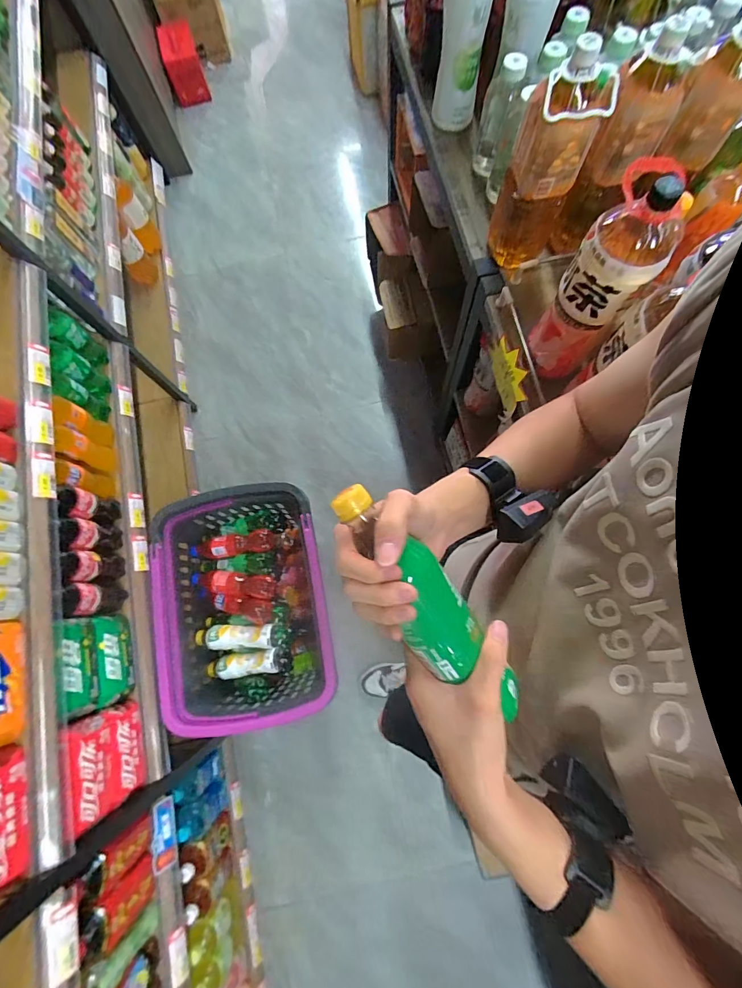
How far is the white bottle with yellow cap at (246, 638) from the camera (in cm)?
114.6
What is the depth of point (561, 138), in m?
0.609
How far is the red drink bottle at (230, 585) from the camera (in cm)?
117.8
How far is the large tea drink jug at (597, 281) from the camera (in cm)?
59.2
